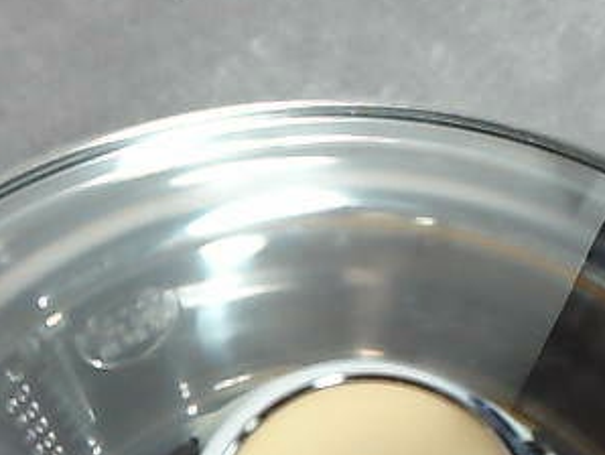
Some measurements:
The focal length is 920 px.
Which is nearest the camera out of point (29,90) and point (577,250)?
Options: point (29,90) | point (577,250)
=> point (577,250)
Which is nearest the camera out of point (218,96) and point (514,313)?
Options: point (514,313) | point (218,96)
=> point (514,313)
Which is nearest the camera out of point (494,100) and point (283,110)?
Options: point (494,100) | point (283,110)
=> point (283,110)
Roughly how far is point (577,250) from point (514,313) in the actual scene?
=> 20 mm
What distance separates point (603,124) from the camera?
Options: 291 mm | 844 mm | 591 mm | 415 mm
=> 415 mm
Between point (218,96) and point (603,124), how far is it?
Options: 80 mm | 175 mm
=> 175 mm
